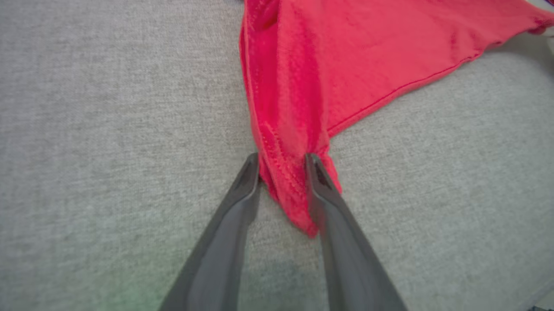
**Question:** So how far away from us is the bunched red hem at (x=294, y=129) in this picture in m? Answer in a sentence.
**Answer:** It's roughly 0.101 meters from the lens.

**Question:** How much farther from the camera is the spot at pixel (x=377, y=186) than the spot at pixel (x=112, y=219) in m? Tell me briefly.
**Answer:** Approximately 0.024 meters.

**Question:** Find which of the spot at pixel (x=119, y=104) and the spot at pixel (x=372, y=41) lies farther from the camera. Answer in a sentence.
**Answer:** The spot at pixel (x=372, y=41) is more distant.

**Question:** If I'm looking through this camera, how far away is the spot at pixel (x=299, y=100) in m? Answer in a sentence.
**Answer:** The spot at pixel (x=299, y=100) sits about 0.105 meters away.

